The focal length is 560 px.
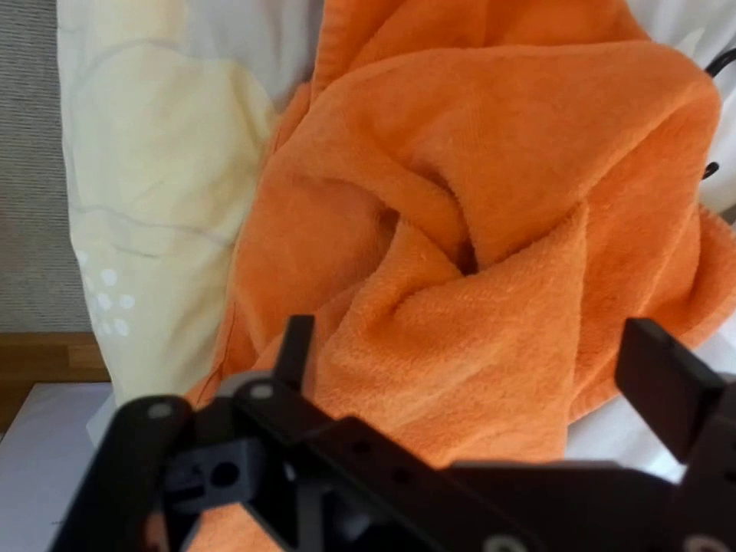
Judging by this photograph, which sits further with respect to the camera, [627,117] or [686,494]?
[627,117]

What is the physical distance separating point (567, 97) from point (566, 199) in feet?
0.214

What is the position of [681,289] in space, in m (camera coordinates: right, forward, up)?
(0.208, 0.379, -0.009)

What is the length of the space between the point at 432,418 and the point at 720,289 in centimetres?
23.3

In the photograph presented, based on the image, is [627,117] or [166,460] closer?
[166,460]

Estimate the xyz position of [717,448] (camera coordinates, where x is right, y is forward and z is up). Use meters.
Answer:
(0.057, 0.092, -0.028)

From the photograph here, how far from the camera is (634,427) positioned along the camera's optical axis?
40.5 centimetres

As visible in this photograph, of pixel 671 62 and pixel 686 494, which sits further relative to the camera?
pixel 671 62

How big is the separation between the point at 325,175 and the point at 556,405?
163 millimetres

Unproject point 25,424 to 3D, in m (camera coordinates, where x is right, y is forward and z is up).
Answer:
(-0.653, 1.062, -0.283)

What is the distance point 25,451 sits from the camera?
0.998m

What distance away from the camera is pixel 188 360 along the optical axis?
0.384m

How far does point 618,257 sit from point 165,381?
303mm

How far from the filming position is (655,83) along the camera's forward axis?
10.75 inches

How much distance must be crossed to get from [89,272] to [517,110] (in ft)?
1.003

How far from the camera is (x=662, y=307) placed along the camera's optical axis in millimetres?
380

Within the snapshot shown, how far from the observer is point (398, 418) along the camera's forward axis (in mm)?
252

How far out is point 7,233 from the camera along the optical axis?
3.397 feet

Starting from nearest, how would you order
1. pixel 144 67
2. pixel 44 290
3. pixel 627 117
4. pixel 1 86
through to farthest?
pixel 627 117 < pixel 144 67 < pixel 1 86 < pixel 44 290

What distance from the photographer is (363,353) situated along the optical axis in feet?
0.775

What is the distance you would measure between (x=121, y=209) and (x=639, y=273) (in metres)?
0.313

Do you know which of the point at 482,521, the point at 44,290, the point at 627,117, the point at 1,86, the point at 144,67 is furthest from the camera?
the point at 44,290

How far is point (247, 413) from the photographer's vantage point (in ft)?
0.354
